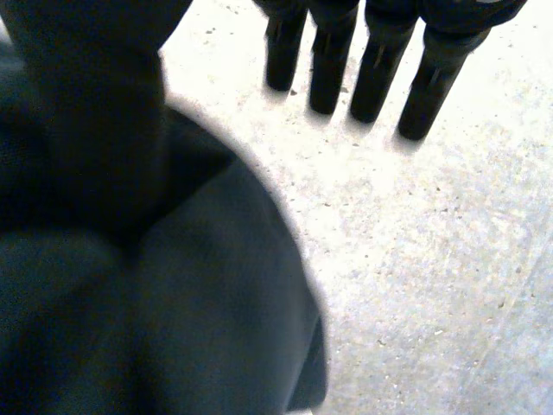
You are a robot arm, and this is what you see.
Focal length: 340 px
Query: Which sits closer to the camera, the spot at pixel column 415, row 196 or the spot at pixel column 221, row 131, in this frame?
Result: spot at pixel column 221, row 131
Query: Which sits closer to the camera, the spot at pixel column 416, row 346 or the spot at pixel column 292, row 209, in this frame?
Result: spot at pixel column 292, row 209
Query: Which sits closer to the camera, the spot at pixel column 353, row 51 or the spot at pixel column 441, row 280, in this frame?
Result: spot at pixel column 353, row 51
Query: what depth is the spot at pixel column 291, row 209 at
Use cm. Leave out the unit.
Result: 50.8
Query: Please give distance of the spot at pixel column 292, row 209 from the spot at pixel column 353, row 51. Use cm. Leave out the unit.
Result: 23.8
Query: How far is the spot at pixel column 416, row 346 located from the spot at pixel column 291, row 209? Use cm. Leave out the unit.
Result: 35.5
